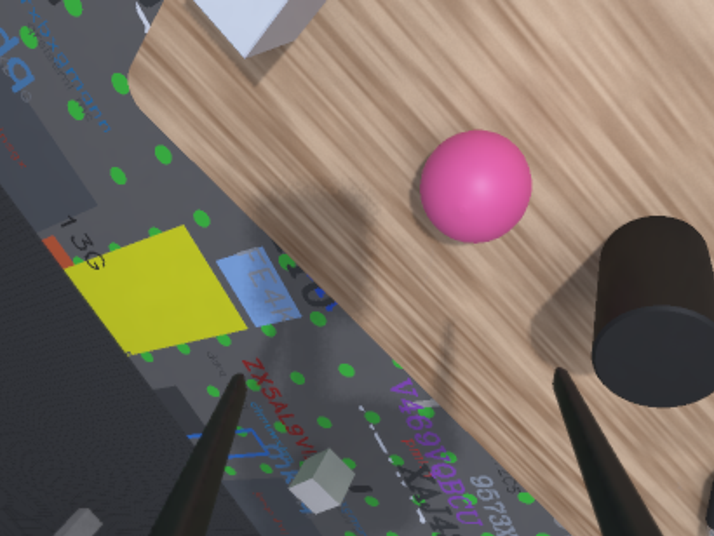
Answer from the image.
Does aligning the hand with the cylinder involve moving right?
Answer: Yes
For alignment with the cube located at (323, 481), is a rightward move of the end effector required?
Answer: No
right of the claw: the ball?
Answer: Yes
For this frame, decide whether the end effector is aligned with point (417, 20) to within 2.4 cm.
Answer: No
